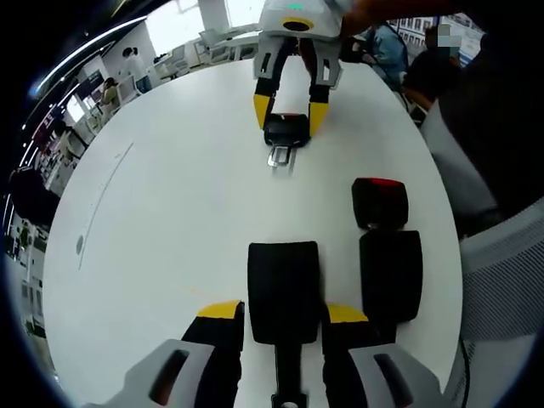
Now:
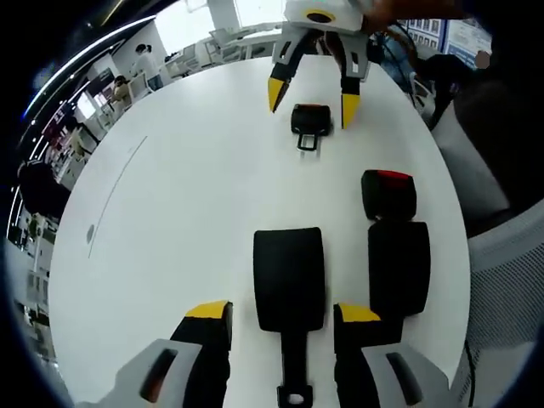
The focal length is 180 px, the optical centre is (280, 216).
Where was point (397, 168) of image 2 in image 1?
[387, 174]
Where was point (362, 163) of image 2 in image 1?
[352, 170]
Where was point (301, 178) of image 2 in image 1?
[290, 186]
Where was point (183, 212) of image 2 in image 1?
[170, 224]
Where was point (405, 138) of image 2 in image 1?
[396, 142]
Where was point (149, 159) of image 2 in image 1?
[135, 167]
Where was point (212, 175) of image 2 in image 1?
[199, 184]
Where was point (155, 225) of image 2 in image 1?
[143, 237]
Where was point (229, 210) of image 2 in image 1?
[216, 221]
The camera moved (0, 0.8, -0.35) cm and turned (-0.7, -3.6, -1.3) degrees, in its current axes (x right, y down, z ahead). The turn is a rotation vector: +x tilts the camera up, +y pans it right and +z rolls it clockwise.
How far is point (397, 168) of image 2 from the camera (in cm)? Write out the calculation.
Match in image 1: (387, 174)
Lens distortion: too large to triangulate
Depth ≈ 17.0 cm
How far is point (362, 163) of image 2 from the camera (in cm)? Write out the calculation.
Match in image 1: (352, 170)
Lens distortion: too large to triangulate
Depth ≈ 17.8 cm
